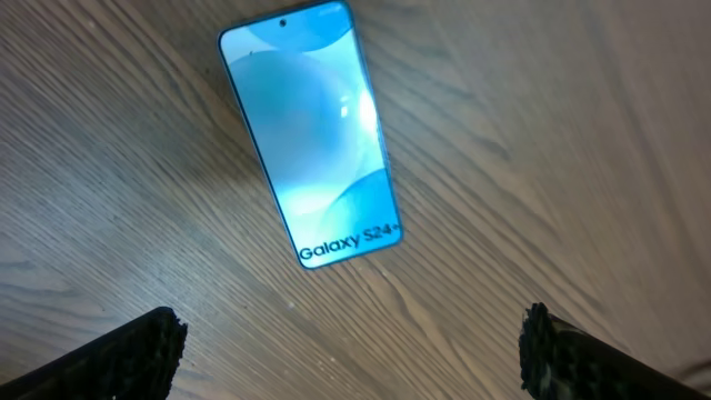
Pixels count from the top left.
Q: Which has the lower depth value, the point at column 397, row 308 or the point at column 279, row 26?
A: the point at column 279, row 26
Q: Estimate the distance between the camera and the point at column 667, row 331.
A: 34.6 cm
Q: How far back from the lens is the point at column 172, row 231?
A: 23.3 cm
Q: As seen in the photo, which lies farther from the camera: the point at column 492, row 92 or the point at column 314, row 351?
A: the point at column 314, row 351
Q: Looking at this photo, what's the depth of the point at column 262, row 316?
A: 26.7 cm
